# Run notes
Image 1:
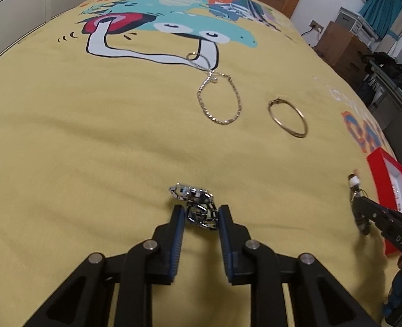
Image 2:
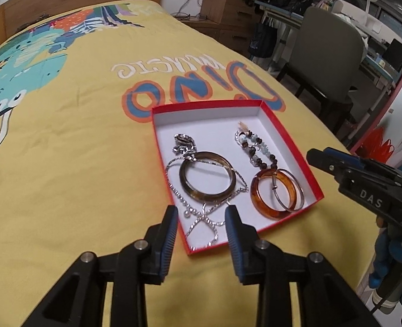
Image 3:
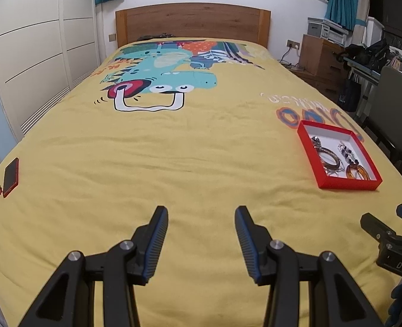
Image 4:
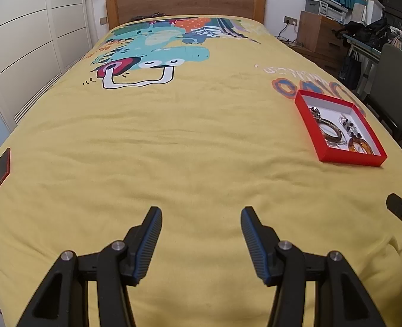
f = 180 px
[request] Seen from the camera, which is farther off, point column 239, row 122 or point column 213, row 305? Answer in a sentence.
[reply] Out of point column 239, row 122 and point column 213, row 305, the one further from the camera is point column 239, row 122.
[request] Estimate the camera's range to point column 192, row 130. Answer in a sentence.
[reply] The range from the camera to point column 192, row 130 is 33.3 cm.
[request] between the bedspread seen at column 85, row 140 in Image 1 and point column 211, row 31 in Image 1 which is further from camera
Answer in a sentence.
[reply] Of the bedspread seen at column 85, row 140 in Image 1 and point column 211, row 31 in Image 1, the more distant from the viewpoint is point column 211, row 31 in Image 1.
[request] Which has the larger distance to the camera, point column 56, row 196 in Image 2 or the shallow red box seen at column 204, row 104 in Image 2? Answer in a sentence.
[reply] Comparing the shallow red box seen at column 204, row 104 in Image 2 and point column 56, row 196 in Image 2, the more distant object is the shallow red box seen at column 204, row 104 in Image 2.
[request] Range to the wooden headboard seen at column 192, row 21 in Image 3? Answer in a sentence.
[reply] The camera sees the wooden headboard seen at column 192, row 21 in Image 3 at a depth of 138.5 cm.
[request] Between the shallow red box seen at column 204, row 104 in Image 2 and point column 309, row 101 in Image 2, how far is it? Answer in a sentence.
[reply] The direct distance between point column 309, row 101 in Image 2 and the shallow red box seen at column 204, row 104 in Image 2 works out to 163.1 cm.
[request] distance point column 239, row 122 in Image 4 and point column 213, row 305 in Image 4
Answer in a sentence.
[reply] Point column 239, row 122 in Image 4 and point column 213, row 305 in Image 4 are 31.1 cm apart.
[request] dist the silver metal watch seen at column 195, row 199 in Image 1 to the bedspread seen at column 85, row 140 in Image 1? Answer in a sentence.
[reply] The 3D distance between the silver metal watch seen at column 195, row 199 in Image 1 and the bedspread seen at column 85, row 140 in Image 1 comes to 11.1 cm.
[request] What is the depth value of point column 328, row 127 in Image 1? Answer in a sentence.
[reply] Point column 328, row 127 in Image 1 has a depth from the camera of 24.8 cm.
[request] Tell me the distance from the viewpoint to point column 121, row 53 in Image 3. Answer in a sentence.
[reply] Point column 121, row 53 in Image 3 has a depth from the camera of 120.6 cm.
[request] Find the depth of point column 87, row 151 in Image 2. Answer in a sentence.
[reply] Relative to the camera, point column 87, row 151 in Image 2 sits at a depth of 22.8 cm.
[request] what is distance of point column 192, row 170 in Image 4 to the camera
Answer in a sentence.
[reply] The depth at point column 192, row 170 in Image 4 is 27.8 cm.
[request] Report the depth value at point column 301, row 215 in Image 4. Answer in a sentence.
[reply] The distance between the camera and point column 301, row 215 in Image 4 comes out to 22.0 cm.
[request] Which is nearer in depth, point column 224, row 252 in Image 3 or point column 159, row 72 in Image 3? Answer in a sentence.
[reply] Out of point column 224, row 252 in Image 3 and point column 159, row 72 in Image 3, closest to the camera is point column 224, row 252 in Image 3.
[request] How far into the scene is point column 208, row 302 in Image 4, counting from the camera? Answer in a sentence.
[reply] Relative to the camera, point column 208, row 302 in Image 4 sits at a depth of 15.9 cm.
